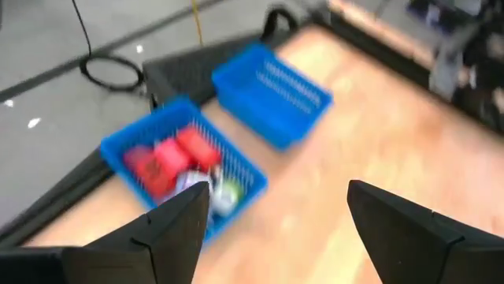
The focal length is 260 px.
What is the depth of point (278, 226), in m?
0.311
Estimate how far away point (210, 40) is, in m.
1.780
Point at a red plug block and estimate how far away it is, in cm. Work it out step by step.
Pixel: (205, 155)
Edge pixels: (183, 130), (214, 165)
Size in pixels = sqrt((214 - 183)**2 + (165 - 130)**2) = 47 px
Real size ~ 5.7 cm
Distance from the camera = focal length * real size / size in pixels = 260 * 5.7 / 47 = 31.5 cm
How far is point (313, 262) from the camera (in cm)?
29.7
